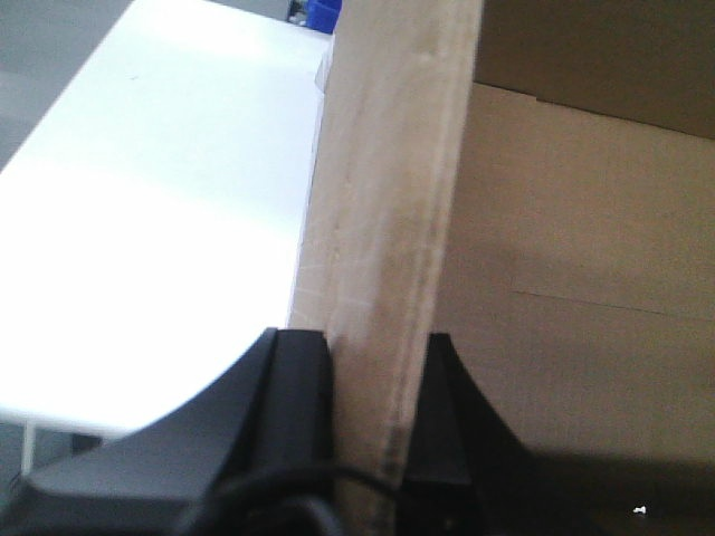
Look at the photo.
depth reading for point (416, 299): 0.075 m
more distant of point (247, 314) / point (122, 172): Point (122, 172)
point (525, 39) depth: 0.297 m
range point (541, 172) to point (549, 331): 0.101 m
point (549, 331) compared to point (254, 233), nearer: Point (549, 331)
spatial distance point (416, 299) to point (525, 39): 0.266 m
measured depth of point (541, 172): 0.359 m
